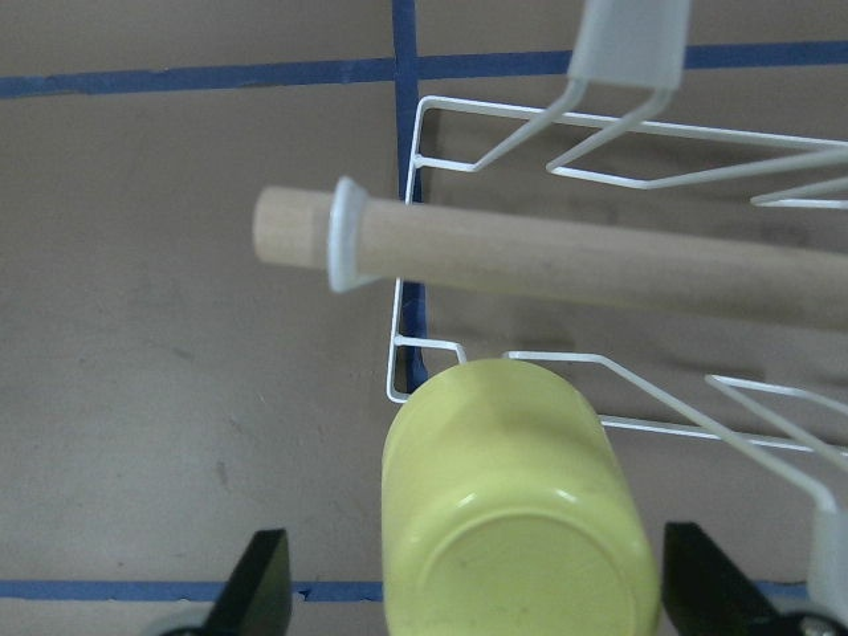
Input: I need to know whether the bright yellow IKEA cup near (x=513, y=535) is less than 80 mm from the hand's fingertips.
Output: yes
